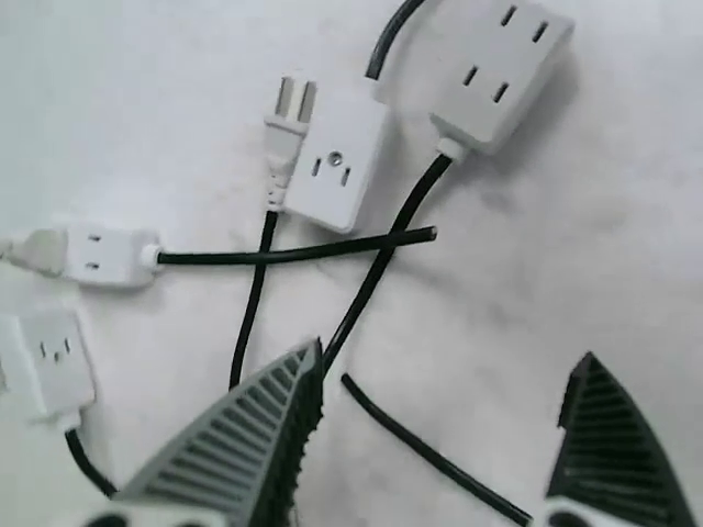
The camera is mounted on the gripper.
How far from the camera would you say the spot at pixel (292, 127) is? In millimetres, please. 194mm
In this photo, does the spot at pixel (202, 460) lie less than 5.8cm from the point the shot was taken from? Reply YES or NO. NO
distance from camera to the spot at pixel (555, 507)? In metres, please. 0.075m
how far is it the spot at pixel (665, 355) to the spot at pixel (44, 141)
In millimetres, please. 290mm
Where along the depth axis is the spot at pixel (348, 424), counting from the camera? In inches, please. 8.2in
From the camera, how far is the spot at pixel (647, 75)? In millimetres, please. 171mm
